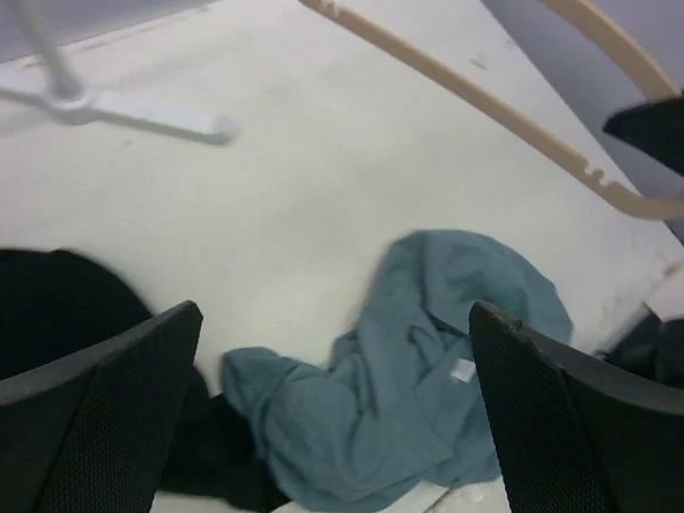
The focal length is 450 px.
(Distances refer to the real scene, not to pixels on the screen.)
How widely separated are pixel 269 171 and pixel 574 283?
0.44 m

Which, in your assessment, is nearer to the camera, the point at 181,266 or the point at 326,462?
the point at 326,462

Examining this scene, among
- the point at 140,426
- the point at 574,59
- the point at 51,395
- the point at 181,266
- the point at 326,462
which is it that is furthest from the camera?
the point at 574,59

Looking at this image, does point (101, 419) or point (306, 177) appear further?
point (306, 177)

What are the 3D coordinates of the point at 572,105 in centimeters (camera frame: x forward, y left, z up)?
(77.0, -40.2, 26.3)

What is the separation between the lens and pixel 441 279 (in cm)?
50.6

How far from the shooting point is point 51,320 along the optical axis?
39.9cm

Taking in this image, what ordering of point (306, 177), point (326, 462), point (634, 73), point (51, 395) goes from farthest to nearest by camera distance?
1. point (306, 177)
2. point (326, 462)
3. point (634, 73)
4. point (51, 395)

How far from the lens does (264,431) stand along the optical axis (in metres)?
0.44

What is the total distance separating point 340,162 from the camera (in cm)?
60.0

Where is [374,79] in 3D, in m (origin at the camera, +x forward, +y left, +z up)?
(0.662, -0.049, 0.261)

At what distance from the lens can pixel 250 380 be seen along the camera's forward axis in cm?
46.2

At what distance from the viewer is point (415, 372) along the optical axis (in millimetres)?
473

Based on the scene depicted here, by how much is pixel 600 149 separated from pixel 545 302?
1.114 feet

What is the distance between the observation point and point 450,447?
450mm

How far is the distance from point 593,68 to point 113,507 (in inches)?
33.34

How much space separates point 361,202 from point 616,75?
472 millimetres

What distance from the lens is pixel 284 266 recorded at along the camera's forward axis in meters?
0.54

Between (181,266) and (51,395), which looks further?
(181,266)

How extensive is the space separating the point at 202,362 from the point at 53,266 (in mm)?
170

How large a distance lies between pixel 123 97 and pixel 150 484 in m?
0.54

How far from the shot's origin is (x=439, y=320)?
1.613 feet

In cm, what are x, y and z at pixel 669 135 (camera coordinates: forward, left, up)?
(30.0, -22.5, 8.3)
